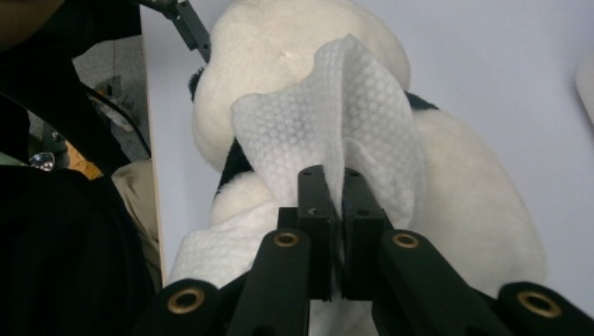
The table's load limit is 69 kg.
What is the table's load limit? 69 kg
Given 100 millimetres, is the surface at (516, 32) nearer the camera than that? Answer in JSON. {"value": false}
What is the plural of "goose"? The plural of "goose" is "geese".
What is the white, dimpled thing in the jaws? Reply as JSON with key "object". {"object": "wipe"}
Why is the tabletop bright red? The tabletop isn't red; it's a pale, whitish colour.
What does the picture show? A black gripper holds a white dimpled wipe over a black and white plush toy lying on a pale table.
